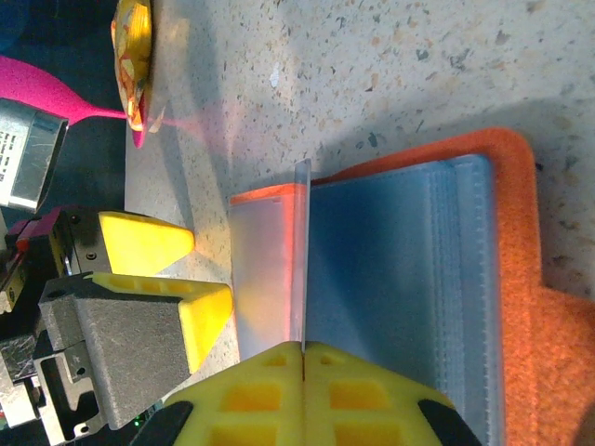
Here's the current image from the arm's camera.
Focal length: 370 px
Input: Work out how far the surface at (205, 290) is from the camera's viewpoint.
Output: 161 mm
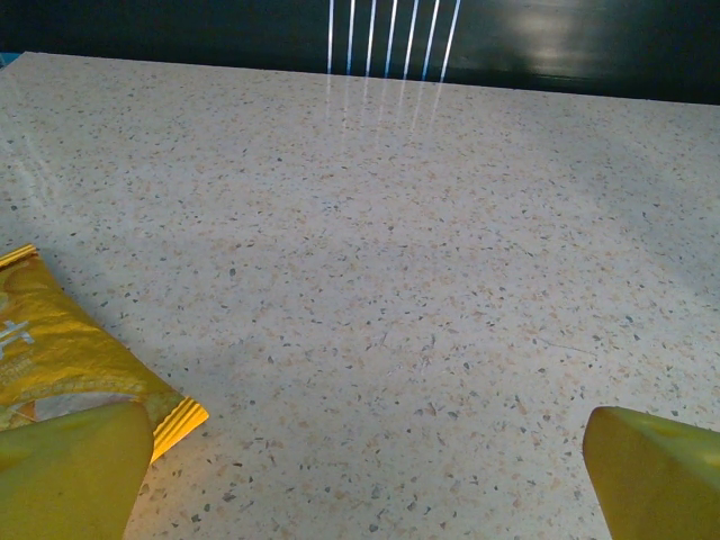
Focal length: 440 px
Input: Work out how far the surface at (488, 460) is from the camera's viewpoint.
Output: 175 mm
